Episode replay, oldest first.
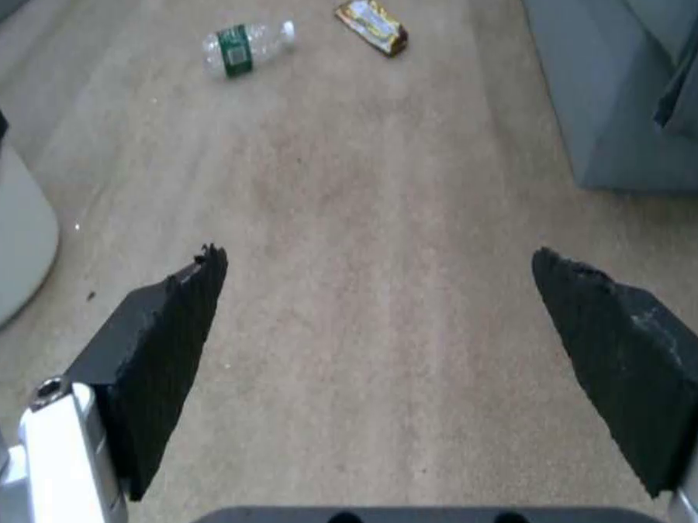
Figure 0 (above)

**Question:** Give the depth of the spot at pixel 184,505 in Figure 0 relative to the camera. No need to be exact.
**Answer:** I'd estimate 37 cm.

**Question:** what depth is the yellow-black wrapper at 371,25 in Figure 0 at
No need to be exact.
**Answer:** Its depth is about 76 cm.

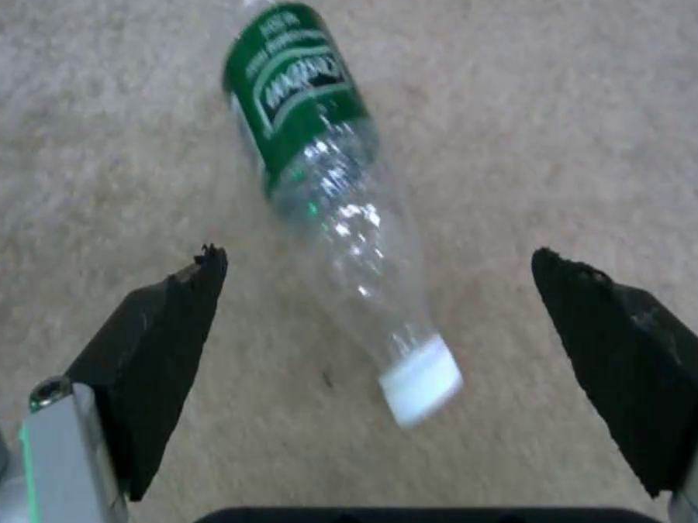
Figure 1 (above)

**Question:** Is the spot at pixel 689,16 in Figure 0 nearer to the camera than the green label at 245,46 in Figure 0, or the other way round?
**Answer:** The spot at pixel 689,16 in Figure 0 is closer.

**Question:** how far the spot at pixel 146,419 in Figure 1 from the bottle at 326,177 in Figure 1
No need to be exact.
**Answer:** ~9 cm

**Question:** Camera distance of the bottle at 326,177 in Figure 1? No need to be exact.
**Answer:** Approximately 15 cm.

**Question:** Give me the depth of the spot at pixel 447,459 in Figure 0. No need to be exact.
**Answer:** Somewhere near 37 cm.

